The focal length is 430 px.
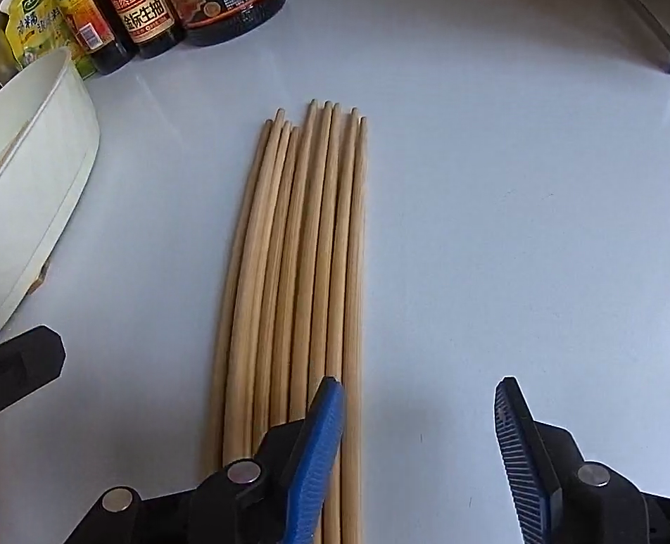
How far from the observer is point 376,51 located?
265 mm

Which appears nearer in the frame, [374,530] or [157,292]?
[374,530]

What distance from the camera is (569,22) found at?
0.785ft

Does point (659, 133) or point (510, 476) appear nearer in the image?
point (510, 476)

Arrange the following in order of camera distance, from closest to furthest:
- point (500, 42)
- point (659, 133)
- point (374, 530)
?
point (374, 530)
point (659, 133)
point (500, 42)

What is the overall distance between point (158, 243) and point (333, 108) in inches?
4.86

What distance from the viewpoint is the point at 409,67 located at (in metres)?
0.247

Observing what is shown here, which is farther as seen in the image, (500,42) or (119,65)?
(119,65)

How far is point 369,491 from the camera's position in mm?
137

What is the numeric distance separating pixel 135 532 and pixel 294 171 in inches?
7.31

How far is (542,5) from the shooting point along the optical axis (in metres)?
0.257

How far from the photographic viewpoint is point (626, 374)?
0.128m

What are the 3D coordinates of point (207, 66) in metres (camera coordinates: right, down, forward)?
(-0.113, -0.170, 0.324)

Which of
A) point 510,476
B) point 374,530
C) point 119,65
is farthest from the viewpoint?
point 119,65

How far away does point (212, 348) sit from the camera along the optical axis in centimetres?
18.5

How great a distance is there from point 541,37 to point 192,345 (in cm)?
27.8

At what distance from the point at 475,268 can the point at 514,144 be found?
7.4cm

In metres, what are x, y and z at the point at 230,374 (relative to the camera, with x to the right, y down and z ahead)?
(-0.042, 0.039, 0.165)

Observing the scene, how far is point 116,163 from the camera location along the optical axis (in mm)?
291

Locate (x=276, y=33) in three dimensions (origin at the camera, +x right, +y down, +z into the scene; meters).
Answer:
(-0.057, -0.197, 0.322)

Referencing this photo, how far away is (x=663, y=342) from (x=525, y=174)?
0.098 m

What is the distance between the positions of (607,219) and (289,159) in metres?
0.160

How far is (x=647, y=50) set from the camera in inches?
8.19
